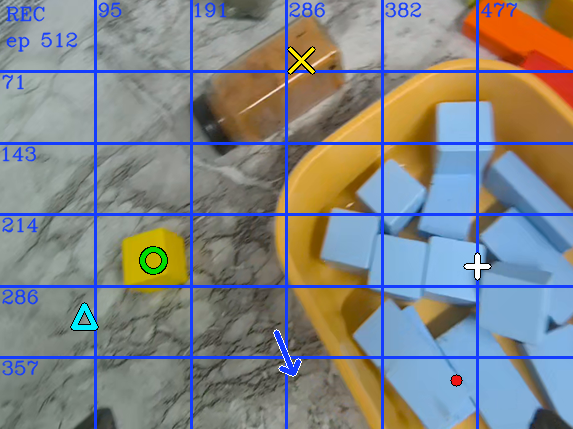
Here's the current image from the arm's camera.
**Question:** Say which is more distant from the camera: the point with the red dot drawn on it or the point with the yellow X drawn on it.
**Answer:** The point with the yellow X drawn on it

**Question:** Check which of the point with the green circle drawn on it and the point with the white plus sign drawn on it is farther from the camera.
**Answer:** The point with the green circle drawn on it

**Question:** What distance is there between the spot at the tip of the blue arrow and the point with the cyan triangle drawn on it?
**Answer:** About 6.0 inches

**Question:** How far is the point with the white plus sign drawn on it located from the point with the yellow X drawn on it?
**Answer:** About 6.3 inches

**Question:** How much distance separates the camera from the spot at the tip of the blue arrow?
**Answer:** About 10.1 inches

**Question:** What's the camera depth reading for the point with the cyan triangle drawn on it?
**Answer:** About 11.8 inches

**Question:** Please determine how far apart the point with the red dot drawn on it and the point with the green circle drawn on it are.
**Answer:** About 7.4 inches

